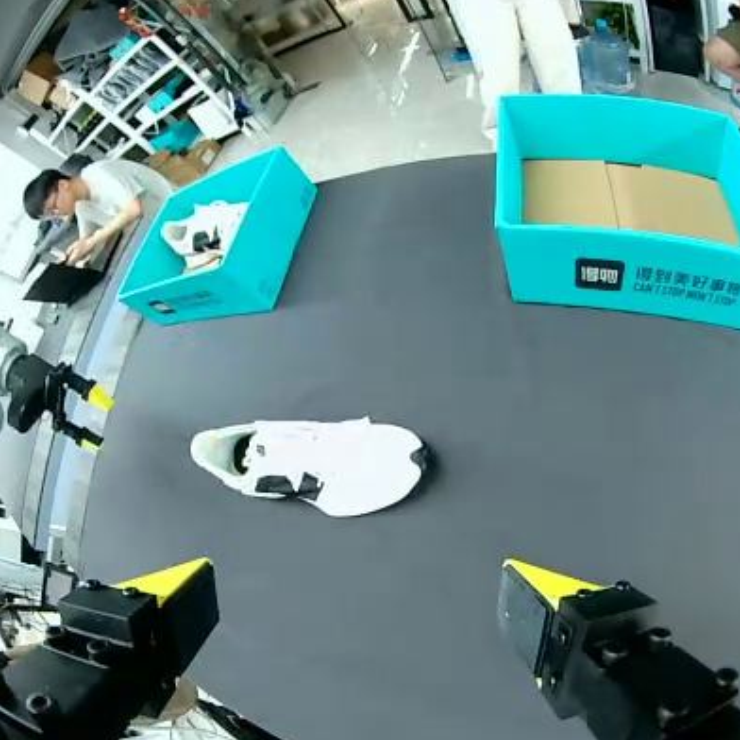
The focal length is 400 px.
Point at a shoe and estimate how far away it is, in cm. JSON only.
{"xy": [350, 469], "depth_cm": 45.7}
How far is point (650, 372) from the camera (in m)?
0.366
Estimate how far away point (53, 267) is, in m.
1.004
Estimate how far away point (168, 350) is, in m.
0.780
